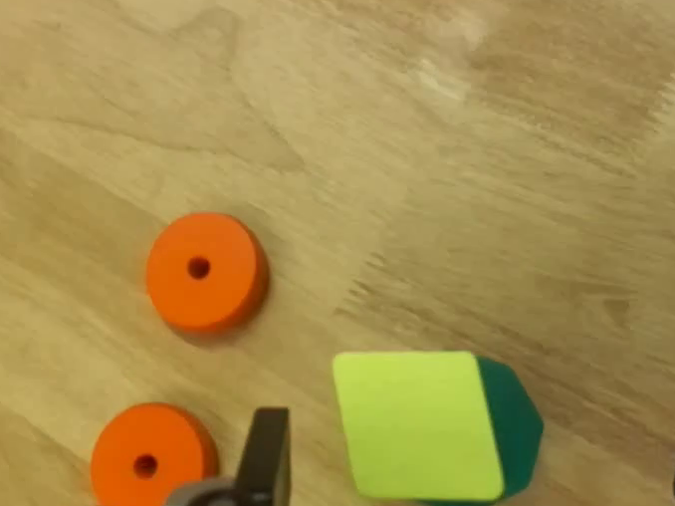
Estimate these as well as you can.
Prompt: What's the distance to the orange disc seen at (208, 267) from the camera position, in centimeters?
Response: Around 22.4 cm.

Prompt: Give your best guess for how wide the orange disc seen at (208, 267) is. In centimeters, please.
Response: Around 3.7 cm.

